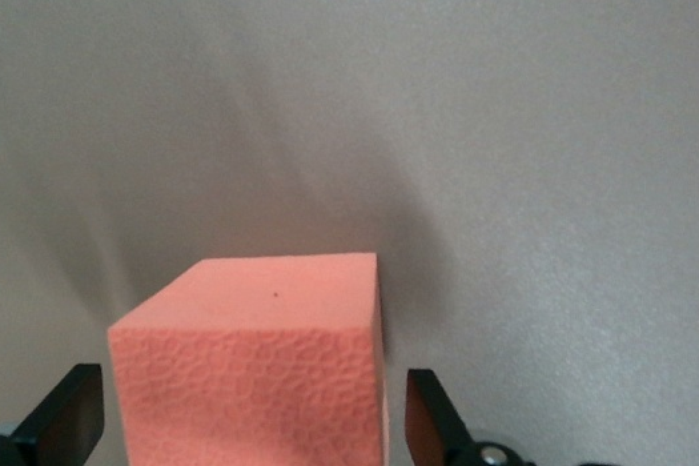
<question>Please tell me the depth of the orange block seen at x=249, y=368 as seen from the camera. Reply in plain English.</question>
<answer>Maybe 11.0 cm.</answer>
